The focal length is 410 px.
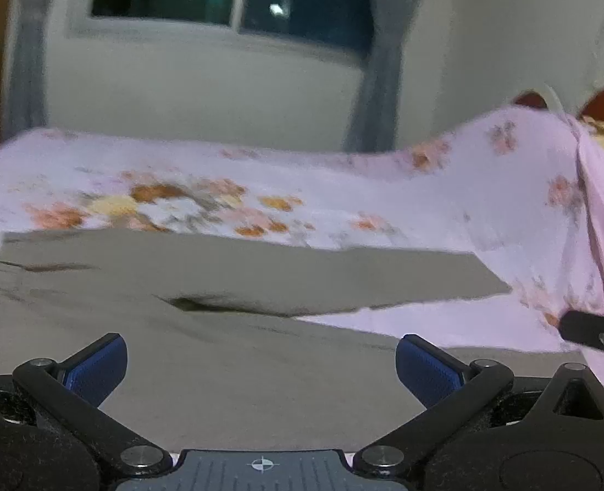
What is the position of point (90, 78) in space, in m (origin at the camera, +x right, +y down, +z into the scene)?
(-1.034, -0.836, 1.735)

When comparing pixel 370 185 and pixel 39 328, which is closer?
pixel 39 328

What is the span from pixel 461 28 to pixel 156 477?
8.151ft

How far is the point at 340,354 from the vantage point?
1.553 feet

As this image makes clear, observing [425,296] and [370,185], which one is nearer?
[425,296]

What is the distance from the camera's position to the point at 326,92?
2.121 meters

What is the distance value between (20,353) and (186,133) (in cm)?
178.9

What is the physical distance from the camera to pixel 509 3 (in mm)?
1584

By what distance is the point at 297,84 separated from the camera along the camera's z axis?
206.5 centimetres

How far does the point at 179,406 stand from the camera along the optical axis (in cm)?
35.8

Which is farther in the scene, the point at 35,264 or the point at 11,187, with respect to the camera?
the point at 11,187

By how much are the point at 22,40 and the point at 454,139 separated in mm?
1891

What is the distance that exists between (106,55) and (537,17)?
2054mm

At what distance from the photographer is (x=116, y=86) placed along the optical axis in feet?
5.883

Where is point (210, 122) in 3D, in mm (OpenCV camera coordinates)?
(-455, -625, 1996)

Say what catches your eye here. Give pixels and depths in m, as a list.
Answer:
- pink floral bedsheet [317,199]: 1.015 m
- grey pants [174,298]: 0.507 m

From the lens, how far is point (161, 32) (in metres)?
1.774

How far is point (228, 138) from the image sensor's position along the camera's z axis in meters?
2.053
